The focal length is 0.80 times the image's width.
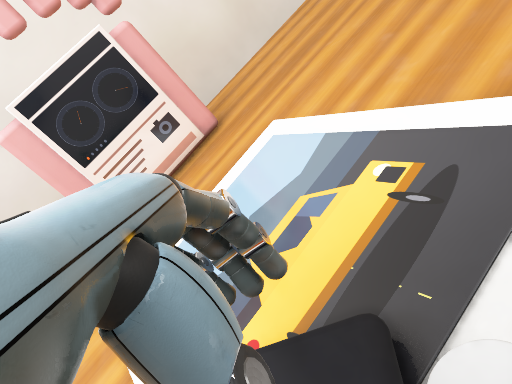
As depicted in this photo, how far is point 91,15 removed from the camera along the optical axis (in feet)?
3.441

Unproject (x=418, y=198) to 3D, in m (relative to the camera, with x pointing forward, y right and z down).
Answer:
(0.314, 0.123, 0.005)

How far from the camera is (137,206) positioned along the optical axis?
0.384ft

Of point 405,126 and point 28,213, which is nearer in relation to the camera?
point 28,213

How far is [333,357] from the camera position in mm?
228

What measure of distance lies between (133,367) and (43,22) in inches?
43.83

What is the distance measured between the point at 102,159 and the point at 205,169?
19.6cm

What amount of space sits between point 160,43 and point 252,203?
815 mm

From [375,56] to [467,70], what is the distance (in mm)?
194

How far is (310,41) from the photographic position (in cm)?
87.0

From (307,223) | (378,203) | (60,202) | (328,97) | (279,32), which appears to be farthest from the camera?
(279,32)

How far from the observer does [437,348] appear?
0.225 m

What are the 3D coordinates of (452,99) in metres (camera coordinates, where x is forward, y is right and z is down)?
(0.400, 0.190, -0.089)

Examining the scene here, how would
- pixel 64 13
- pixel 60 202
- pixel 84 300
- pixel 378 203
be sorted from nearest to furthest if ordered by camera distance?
pixel 84 300
pixel 60 202
pixel 378 203
pixel 64 13

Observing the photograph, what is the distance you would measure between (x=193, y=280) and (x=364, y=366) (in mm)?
144

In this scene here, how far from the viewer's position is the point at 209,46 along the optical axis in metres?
1.206

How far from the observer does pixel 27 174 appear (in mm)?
1016

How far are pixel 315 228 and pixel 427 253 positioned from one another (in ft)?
0.383

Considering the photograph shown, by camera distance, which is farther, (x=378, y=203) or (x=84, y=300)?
(x=378, y=203)

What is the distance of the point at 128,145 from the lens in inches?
30.89

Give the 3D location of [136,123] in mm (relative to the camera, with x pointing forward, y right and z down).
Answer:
(788, -227, -130)

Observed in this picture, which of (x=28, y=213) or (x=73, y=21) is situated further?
(x=73, y=21)

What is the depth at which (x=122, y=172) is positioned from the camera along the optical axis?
2.573 ft
